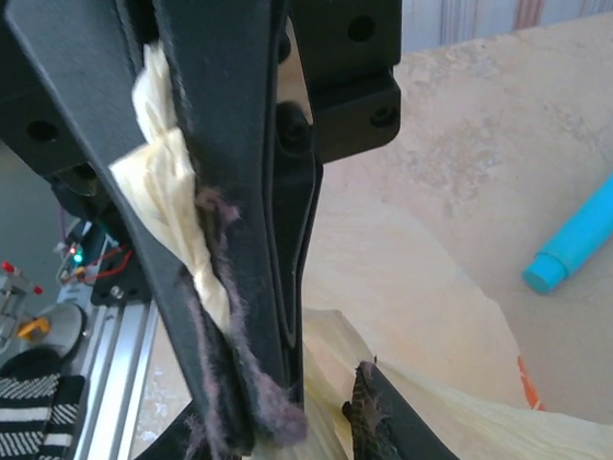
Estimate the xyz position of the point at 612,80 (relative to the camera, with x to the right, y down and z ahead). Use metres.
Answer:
(0.339, -0.166, 0.487)

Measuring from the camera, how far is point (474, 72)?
0.542m

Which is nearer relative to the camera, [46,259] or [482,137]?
[482,137]

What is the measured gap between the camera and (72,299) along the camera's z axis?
1.522ft

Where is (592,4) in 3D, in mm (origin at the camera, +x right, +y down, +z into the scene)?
(402, -316, 619)

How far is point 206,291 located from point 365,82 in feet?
0.275

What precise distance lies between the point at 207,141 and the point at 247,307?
0.082 feet

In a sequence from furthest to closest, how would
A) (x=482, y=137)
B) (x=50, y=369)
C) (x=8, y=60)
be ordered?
(x=482, y=137) → (x=50, y=369) → (x=8, y=60)

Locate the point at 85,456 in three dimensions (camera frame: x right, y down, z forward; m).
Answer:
(-0.191, 0.196, 0.362)

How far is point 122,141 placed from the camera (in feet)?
0.207

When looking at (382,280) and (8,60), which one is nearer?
(8,60)

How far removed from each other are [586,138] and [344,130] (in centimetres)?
42.6

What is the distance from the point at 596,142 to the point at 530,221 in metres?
0.122

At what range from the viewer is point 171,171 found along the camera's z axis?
60 millimetres

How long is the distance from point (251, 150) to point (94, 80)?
26 millimetres

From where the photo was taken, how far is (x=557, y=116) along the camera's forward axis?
0.473 meters

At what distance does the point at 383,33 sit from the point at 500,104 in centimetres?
44.7

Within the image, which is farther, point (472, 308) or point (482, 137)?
point (482, 137)

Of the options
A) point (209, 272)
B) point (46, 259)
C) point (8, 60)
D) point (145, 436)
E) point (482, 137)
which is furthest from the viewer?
point (46, 259)

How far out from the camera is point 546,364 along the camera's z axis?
1.084 feet

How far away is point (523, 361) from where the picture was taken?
33.4cm

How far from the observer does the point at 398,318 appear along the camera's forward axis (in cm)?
37.7

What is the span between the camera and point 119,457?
35.6cm
